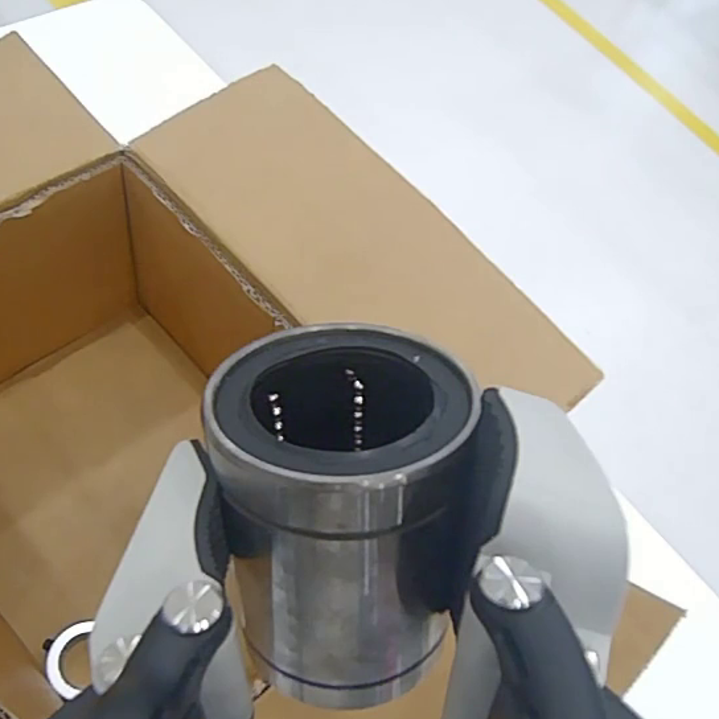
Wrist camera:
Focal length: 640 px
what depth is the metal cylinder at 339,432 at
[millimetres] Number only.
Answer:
135
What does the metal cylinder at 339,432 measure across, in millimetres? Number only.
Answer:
40
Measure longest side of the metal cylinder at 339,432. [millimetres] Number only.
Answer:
76
